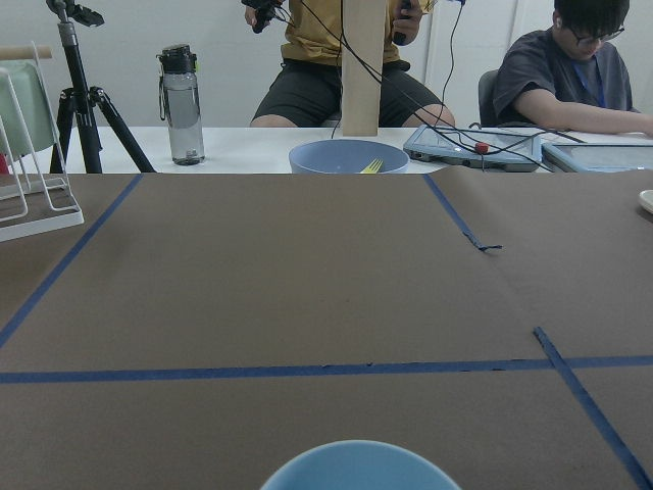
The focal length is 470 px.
Q1. From the camera's point of view, how much farther is the spot at column 614, row 91 than the spot at column 602, row 165?
1. 147.4 cm
2. 51.7 cm
3. 87.3 cm
A1. 2. 51.7 cm

Q2. From the camera's point of view, how much farther is the spot at column 526, row 86 than the spot at column 167, row 268?
1. 165.1 cm
2. 99.1 cm
A2. 2. 99.1 cm

Q3. From the camera's point of view, how much farther is the spot at column 506, row 91 than the spot at column 630, row 344?
1. 172.7 cm
2. 262.1 cm
3. 113.8 cm
4. 397.8 cm
A3. 3. 113.8 cm

Q4. Determine the distance from the spot at column 602, row 165 to the spot at column 526, row 86.
1. 5.3 cm
2. 11.6 cm
3. 25.1 cm
4. 54.7 cm
A4. 4. 54.7 cm

Q5. Guess how far the spot at column 118, row 209 is from the lens.
1. 55.6 cm
2. 36.9 cm
A5. 1. 55.6 cm

